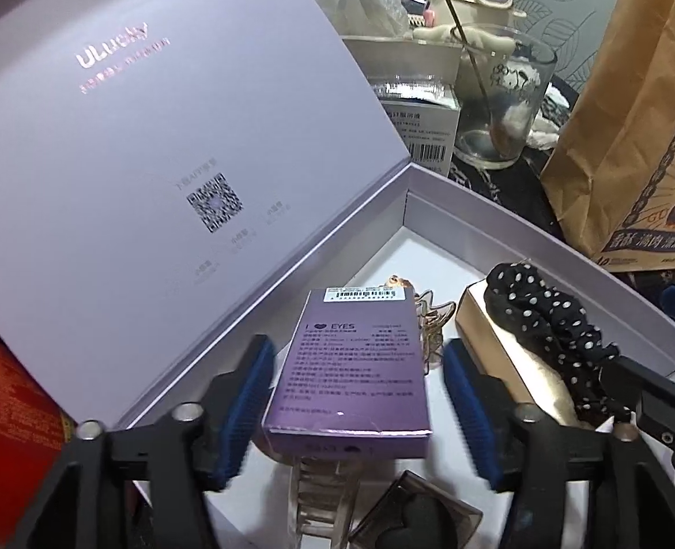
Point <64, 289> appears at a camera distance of 0.11 m.
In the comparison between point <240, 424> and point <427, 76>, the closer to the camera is point <240, 424>.
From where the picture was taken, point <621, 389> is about 0.10 m away.
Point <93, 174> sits 0.11 m from the camera.
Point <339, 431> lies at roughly 0.09 m from the camera.
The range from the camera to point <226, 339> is 0.15 m.
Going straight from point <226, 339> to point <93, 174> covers 0.09 m.
